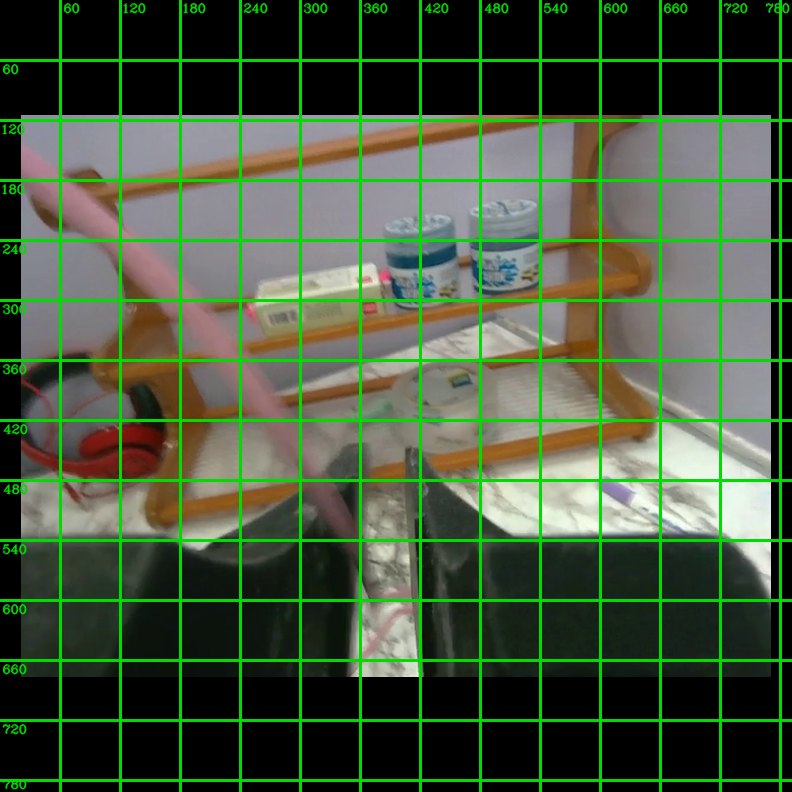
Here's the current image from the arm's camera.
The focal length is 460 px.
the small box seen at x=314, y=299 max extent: 0.113 m
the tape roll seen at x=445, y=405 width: 0.105 m
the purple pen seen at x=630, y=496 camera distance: 0.387 m
